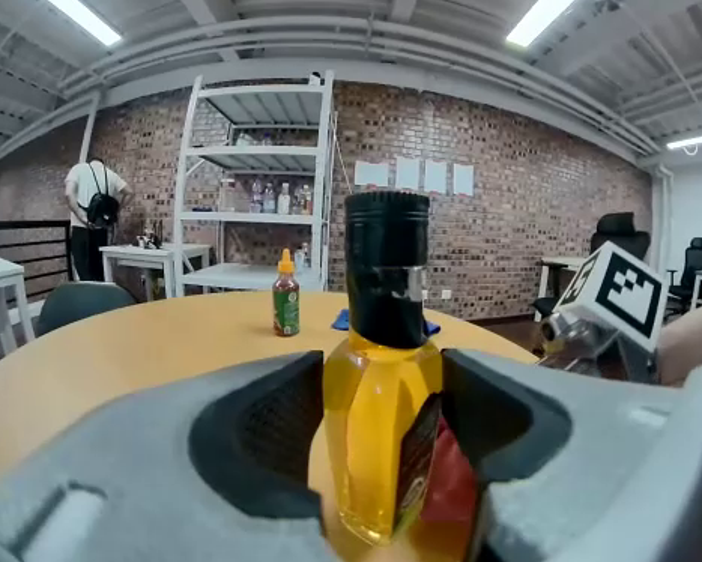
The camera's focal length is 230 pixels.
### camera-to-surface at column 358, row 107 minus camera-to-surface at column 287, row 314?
The depth gap between the surface at column 287, row 314 and the farther surface at column 358, row 107 is 4.0 ft.

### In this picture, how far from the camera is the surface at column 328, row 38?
The camera depth at the surface at column 328, row 38 is 4.1 ft.

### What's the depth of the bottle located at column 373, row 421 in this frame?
Relative to the camera, the bottle located at column 373, row 421 sits at a depth of 0.3 ft.

